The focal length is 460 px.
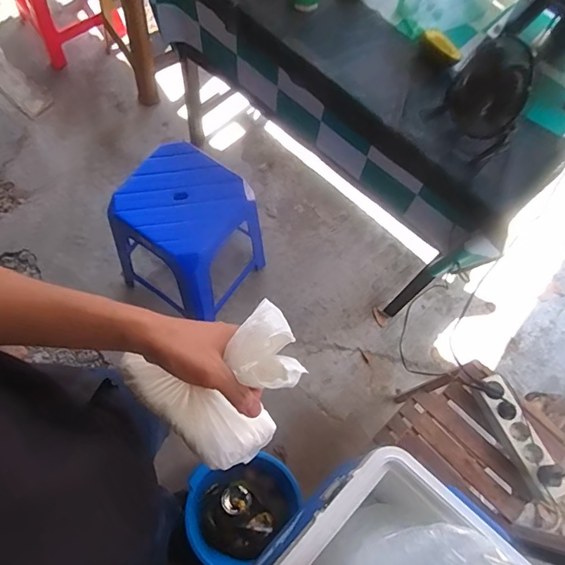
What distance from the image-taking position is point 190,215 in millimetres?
1111

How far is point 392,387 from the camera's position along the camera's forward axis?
1.432m

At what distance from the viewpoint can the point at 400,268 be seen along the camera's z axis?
155.6 centimetres

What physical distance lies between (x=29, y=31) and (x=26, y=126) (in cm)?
38.5

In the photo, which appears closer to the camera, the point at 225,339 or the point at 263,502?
the point at 225,339

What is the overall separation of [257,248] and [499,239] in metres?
0.704

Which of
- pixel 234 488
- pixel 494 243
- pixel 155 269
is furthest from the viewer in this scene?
pixel 155 269

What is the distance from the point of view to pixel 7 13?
1.762m

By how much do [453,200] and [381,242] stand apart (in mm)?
619

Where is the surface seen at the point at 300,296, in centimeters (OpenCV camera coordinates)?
(5.8, 4.9, 153.6)

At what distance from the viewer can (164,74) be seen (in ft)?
5.329

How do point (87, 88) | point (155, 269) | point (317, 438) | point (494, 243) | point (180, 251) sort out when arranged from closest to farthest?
point (494, 243)
point (180, 251)
point (317, 438)
point (155, 269)
point (87, 88)

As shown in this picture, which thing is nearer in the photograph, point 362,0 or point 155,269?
point 362,0

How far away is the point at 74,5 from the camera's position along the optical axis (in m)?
1.836

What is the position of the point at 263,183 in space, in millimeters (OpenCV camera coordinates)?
(-71, -355, 1668)

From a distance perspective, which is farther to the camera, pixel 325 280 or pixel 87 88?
pixel 87 88

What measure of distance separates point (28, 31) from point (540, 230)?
1962 millimetres

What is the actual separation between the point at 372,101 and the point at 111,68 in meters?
1.211

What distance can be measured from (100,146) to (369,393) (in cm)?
127.3

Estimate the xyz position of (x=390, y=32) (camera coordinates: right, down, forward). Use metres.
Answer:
(0.234, -0.546, 1.050)

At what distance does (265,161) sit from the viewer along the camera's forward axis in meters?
1.671

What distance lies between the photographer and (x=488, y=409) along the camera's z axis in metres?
0.933

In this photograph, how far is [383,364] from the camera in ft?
4.770
